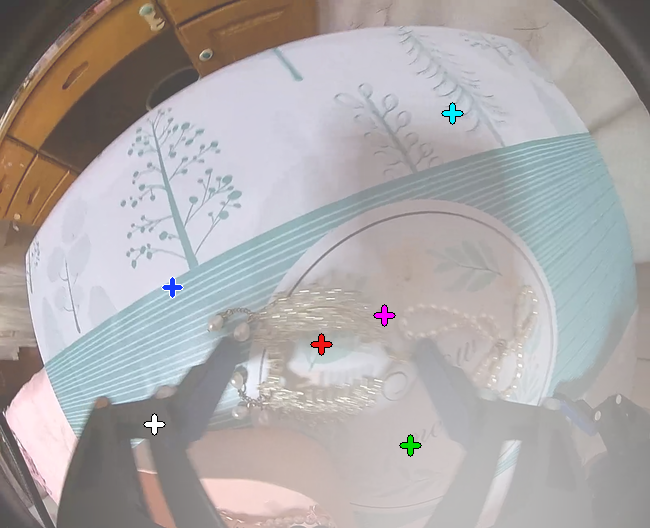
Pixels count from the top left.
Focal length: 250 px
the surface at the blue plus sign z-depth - 0.116 m.
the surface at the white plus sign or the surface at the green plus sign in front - The surface at the white plus sign.
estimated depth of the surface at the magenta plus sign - 0.114 m.
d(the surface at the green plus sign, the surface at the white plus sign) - 0.127 m.
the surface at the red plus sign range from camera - 0.114 m.
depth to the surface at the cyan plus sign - 0.120 m.
